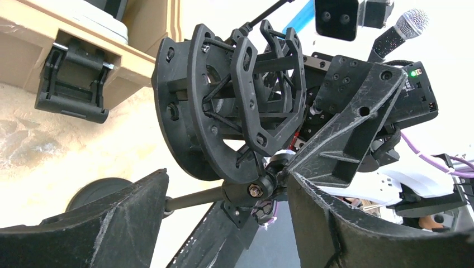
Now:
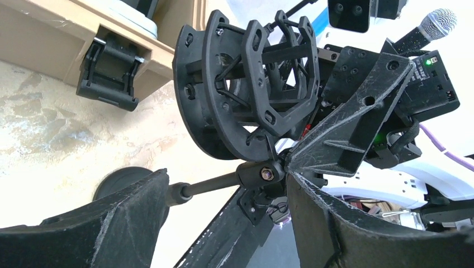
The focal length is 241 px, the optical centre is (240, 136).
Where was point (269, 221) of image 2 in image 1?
[254, 223]
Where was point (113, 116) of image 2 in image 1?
[84, 125]
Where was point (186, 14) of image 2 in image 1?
[160, 14]
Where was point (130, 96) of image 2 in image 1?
[99, 107]
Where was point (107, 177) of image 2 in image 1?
[80, 190]
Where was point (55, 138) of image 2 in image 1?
[16, 152]
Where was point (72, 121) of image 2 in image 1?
[37, 133]
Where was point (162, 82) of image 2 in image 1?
[135, 89]
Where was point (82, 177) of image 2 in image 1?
[50, 193]
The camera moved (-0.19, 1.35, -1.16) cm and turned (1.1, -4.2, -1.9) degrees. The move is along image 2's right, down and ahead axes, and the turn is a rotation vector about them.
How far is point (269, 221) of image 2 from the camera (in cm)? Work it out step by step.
Match in image 1: (254, 223)
Lens distortion: small
Without the rotation = (254, 223) rotated by (-1.1, 4.2, 1.9) degrees = (269, 230)
Parallax in y = 230 - 221 = 9 px, too small to triangulate
Estimated depth ~ 54.0 cm
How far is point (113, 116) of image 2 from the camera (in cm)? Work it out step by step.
Match in image 1: (84, 125)
Lens distortion: small
Without the rotation = (84, 125) rotated by (-1.1, 4.2, 1.9) degrees = (108, 125)
Parallax in y = 125 - 116 = 9 px, too small to triangulate
Estimated depth ~ 37.1 cm
